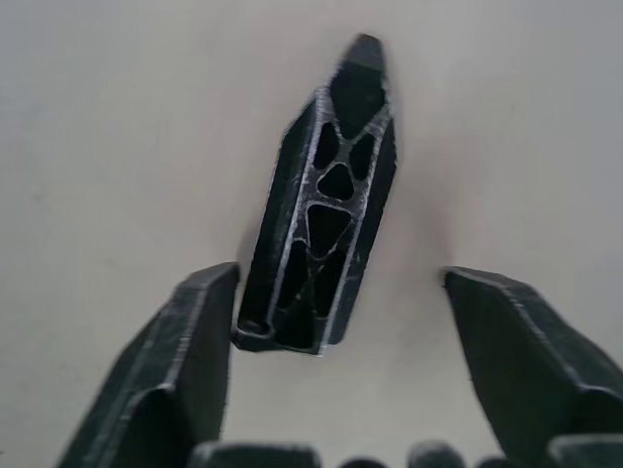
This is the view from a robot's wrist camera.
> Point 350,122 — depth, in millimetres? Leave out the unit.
90
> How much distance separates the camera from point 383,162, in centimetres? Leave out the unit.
9.1
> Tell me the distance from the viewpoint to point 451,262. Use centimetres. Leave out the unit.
10.0
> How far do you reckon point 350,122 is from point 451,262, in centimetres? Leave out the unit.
4.3
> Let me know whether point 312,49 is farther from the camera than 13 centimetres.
no
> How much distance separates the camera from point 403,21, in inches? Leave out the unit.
3.6
